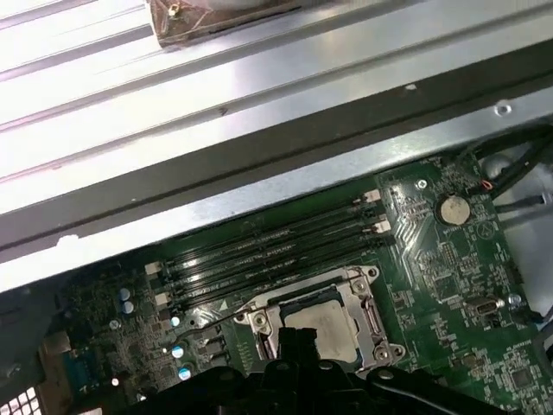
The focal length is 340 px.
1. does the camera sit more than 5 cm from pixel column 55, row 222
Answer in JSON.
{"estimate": true}
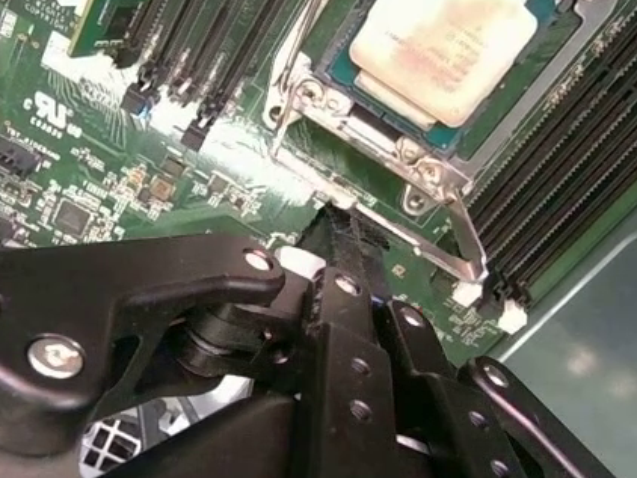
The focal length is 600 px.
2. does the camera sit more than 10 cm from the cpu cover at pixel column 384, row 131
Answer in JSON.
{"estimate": true}
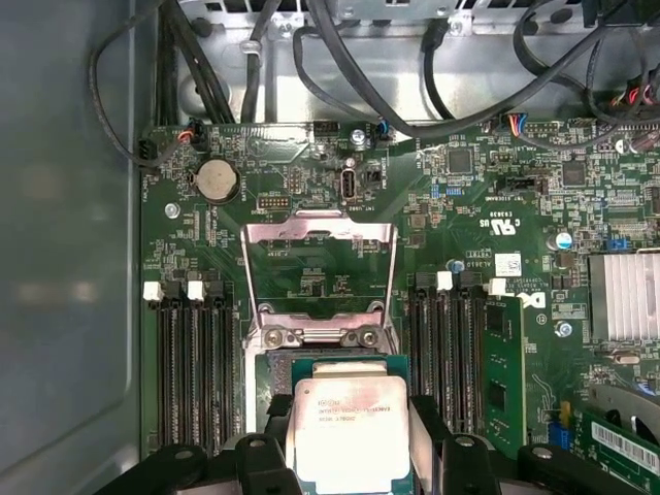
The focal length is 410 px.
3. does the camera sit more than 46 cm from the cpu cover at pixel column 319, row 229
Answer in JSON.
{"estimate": false}
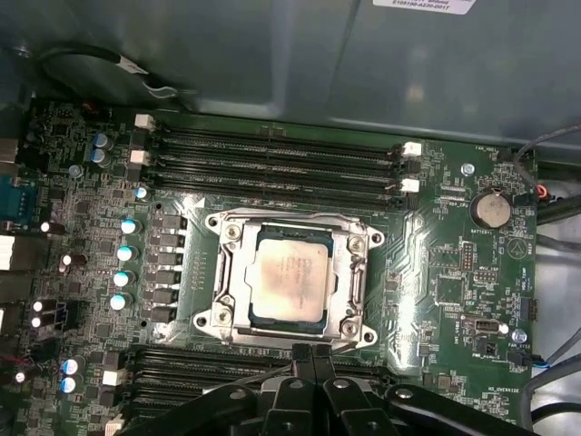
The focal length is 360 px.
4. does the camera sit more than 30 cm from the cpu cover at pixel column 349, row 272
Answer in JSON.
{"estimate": false}
